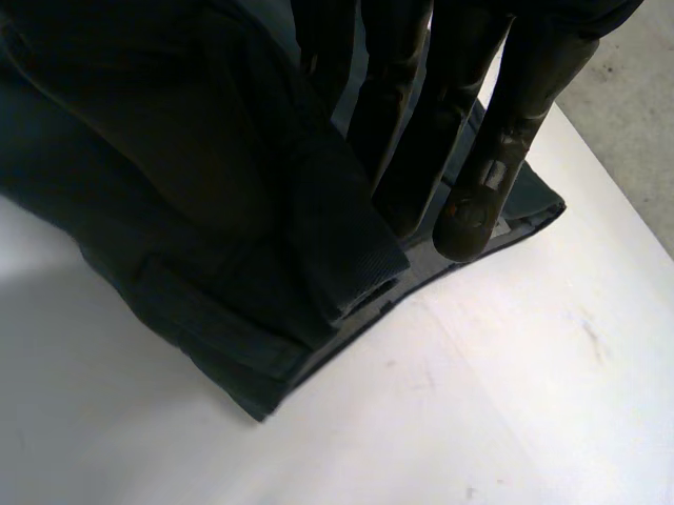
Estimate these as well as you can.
In the comparison between point [145, 382] and point [656, 264], the closer to the camera is point [145, 382].
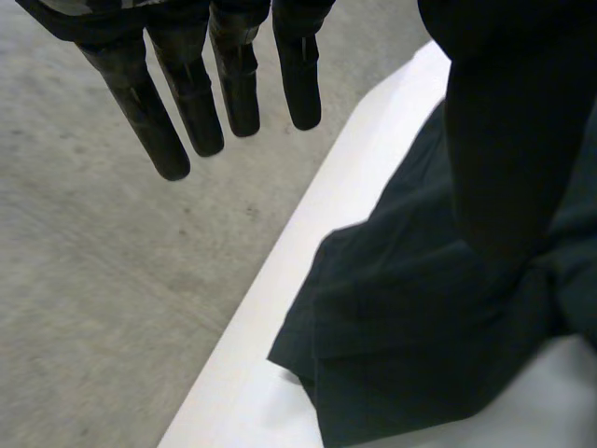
In the comparison between point [247, 225] and point [409, 115], the closer to the camera is point [409, 115].
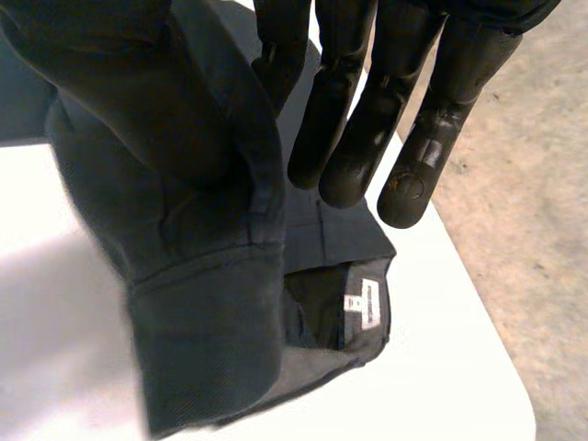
In the comparison between the concrete floor @ [496, 231] and point [468, 419], the closer to the camera is point [468, 419].
